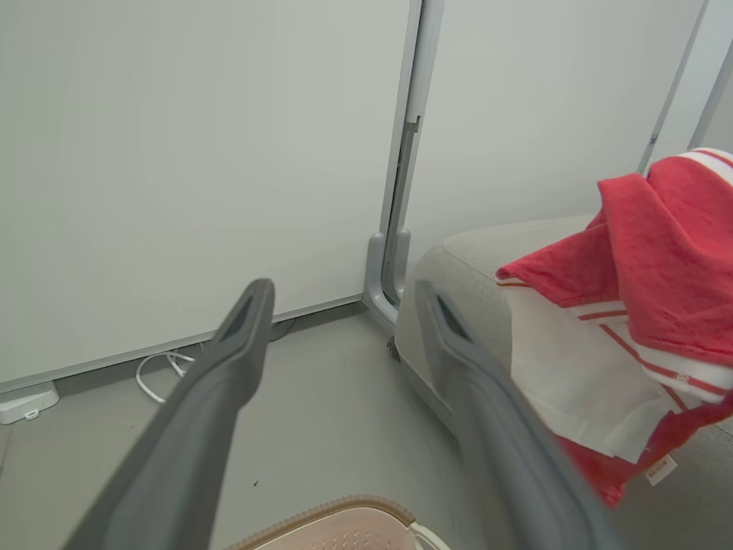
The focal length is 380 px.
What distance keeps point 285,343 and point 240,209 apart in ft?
1.110

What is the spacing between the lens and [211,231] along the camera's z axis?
651 mm

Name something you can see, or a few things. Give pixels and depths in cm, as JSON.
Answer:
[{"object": "striped garment", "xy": [678, 251], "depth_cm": 16.2}, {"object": "seat", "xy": [464, 259], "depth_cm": 57.0}]

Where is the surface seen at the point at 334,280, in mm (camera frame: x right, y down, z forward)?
(-73, 13, 864)

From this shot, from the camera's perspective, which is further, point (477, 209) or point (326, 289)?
point (477, 209)

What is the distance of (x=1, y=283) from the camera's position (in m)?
0.515

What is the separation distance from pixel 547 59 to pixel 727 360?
3.115 ft

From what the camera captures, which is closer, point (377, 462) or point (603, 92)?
point (377, 462)

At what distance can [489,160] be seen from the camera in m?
0.940

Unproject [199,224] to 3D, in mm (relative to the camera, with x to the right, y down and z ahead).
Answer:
(-288, -87, 634)

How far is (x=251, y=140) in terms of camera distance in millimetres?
615

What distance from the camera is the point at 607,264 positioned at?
203 millimetres

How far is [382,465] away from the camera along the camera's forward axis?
623 millimetres

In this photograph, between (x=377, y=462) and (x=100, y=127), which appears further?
(x=377, y=462)

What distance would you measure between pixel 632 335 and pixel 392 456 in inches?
21.45

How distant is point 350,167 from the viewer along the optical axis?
2.442 feet

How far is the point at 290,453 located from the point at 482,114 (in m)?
0.808

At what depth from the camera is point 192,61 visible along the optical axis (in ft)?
1.698
